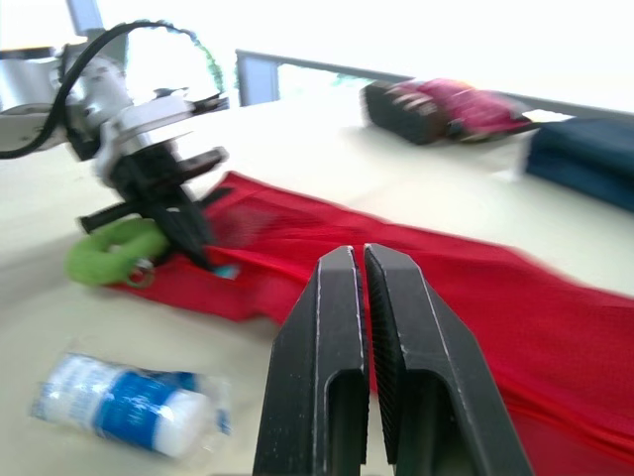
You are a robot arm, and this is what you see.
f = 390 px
Estimate the distance between the camera and point (32, 126). I need it in centimeters.
~27.6 cm
What's the camera depth reading for point (158, 374)? I need it in centimeters.
~20.3 cm
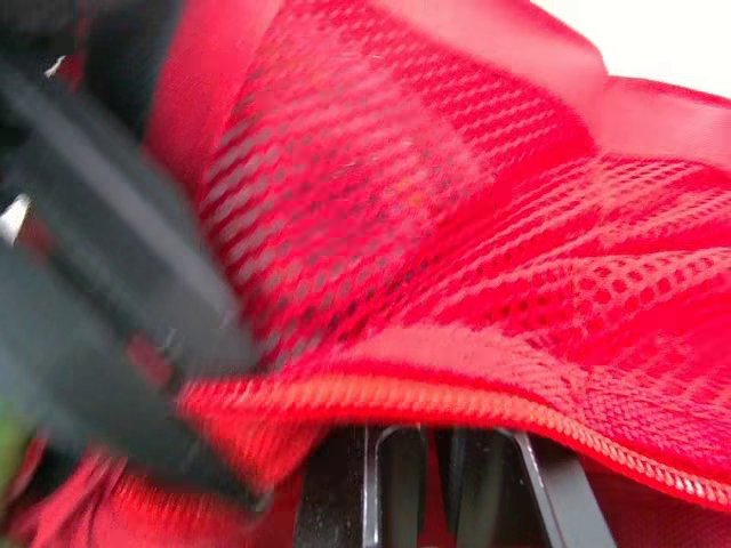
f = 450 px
Estimate the distance between the camera and point (440, 295). I need it in centimeters.
~7.3 cm
What's the camera depth reading for point (658, 400)? I need it in centimeters.
~7.4 cm
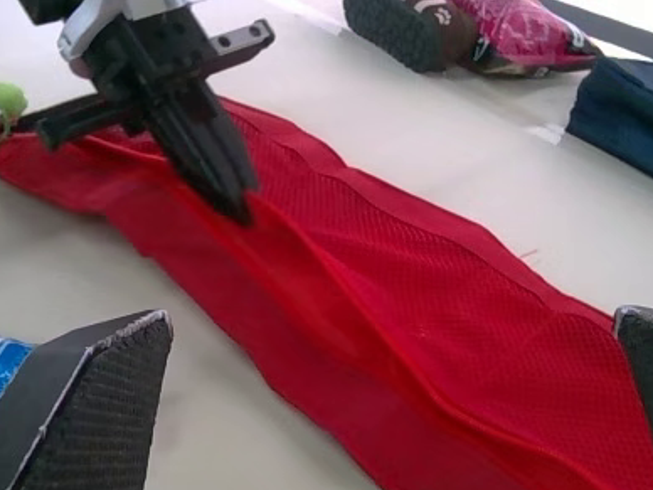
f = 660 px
Estimate the distance between the camera and point (206, 430). I need it in centimeters.
~25.1 cm
What's the camera depth reading for point (71, 10)? I need it in centimeters.
~31.9 cm
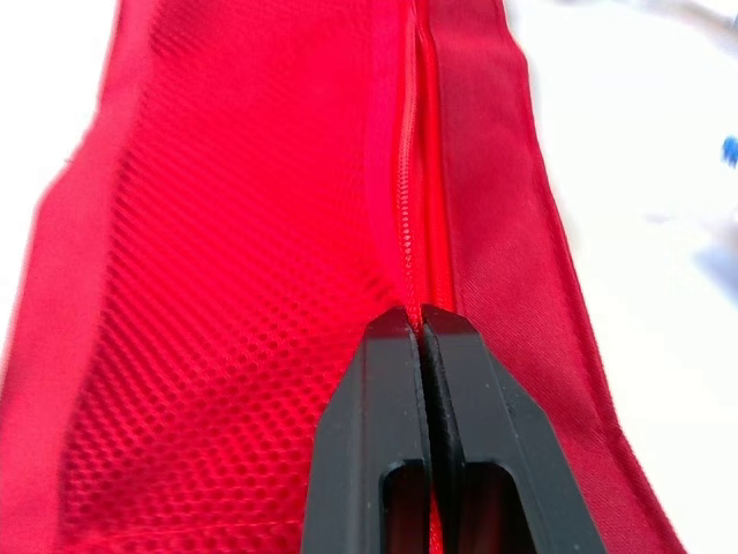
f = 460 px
Estimate the distance between the camera and point (528, 199). I need it in centimeters.
~13.5 cm
What's the camera depth reading for point (559, 42)? I need it in centimeters.
~17.3 cm
